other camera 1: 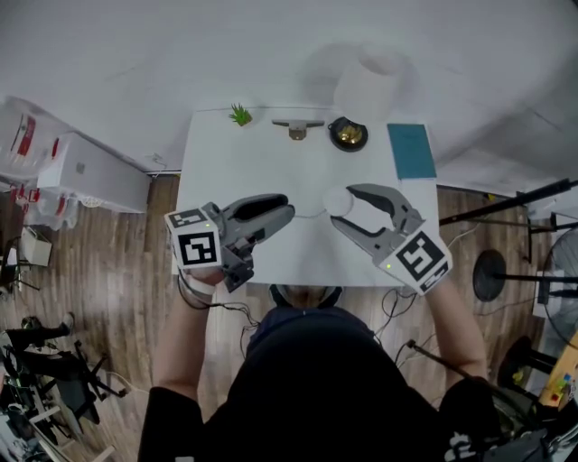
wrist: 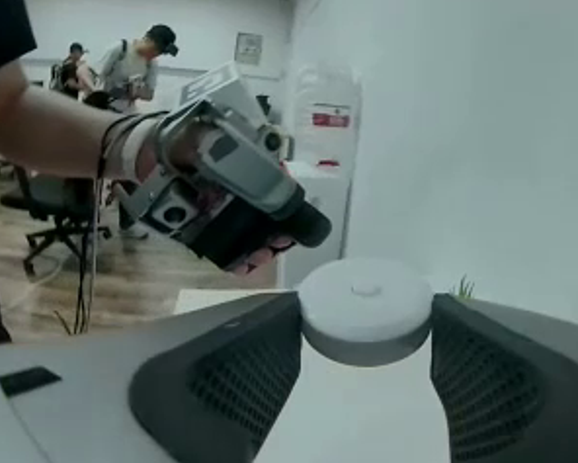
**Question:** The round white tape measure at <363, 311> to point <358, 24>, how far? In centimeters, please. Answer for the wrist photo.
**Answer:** About 163.2 cm.

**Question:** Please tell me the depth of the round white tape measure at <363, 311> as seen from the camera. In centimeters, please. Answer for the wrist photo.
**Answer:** About 10.9 cm.

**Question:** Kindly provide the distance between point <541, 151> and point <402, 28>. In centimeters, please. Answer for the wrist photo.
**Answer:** About 75.2 cm.

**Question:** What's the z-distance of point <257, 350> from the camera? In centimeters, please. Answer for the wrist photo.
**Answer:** About 9.8 cm.

